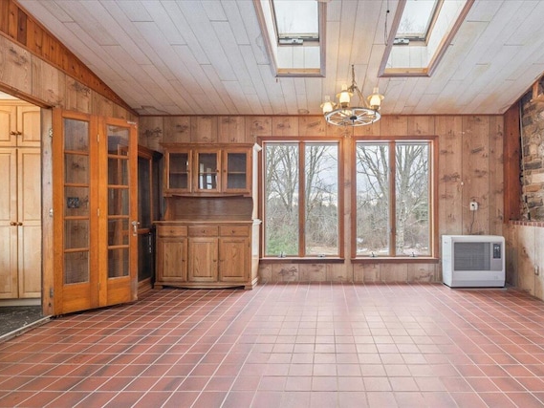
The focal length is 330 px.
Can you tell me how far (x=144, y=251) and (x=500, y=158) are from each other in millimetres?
5484

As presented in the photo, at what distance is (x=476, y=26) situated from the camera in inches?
126

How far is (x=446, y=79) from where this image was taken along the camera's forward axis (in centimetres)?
404

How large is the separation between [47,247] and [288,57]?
346 centimetres

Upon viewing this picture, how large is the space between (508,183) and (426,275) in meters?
1.80

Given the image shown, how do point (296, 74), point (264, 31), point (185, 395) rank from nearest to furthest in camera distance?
point (185, 395)
point (264, 31)
point (296, 74)

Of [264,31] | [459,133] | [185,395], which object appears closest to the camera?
[185,395]

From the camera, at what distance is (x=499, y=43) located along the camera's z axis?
134 inches

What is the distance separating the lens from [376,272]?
4953mm

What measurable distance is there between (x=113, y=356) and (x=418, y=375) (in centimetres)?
228

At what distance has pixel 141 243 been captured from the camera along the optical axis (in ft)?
15.5

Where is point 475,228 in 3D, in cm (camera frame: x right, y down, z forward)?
(307, 38, 483)

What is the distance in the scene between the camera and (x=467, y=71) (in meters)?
3.87

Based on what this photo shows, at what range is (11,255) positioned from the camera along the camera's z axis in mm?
3881

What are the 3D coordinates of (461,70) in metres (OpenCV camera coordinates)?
(2.28, -1.61, 3.86)

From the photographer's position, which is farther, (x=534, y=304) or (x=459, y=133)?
(x=459, y=133)

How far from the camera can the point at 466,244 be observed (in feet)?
14.8

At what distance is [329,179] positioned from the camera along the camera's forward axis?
200 inches

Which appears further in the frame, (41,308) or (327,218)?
(327,218)

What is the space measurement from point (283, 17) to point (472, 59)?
2214mm

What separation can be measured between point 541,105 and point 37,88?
234 inches

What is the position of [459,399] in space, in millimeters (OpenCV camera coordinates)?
(1133, 1184, 1938)
